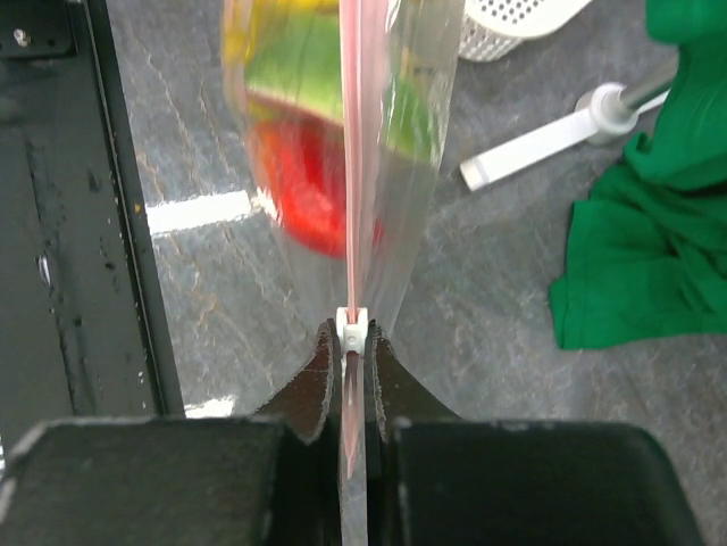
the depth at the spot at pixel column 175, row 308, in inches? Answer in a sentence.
The spot at pixel column 175, row 308 sits 14.8 inches from the camera.
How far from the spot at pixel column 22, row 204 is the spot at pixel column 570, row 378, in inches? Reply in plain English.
Straight-line distance, the spot at pixel column 570, row 378 to the spot at pixel column 22, row 204: 20.5 inches.
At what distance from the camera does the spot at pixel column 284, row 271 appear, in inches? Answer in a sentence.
The picture puts the spot at pixel column 284, row 271 at a depth of 15.6 inches.
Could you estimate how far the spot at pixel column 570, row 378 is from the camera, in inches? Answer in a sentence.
The spot at pixel column 570, row 378 has a depth from the camera of 17.4 inches.
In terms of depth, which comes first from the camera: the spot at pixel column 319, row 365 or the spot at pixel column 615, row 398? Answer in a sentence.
Of the spot at pixel column 319, row 365 and the spot at pixel column 615, row 398, the shallower in depth is the spot at pixel column 319, row 365.
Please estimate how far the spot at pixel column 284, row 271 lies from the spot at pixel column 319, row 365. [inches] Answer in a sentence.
The distance separating the spot at pixel column 284, row 271 and the spot at pixel column 319, row 365 is roughly 11.7 inches.
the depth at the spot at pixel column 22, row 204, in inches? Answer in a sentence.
From where the picture was taken, the spot at pixel column 22, row 204 is about 14.2 inches away.
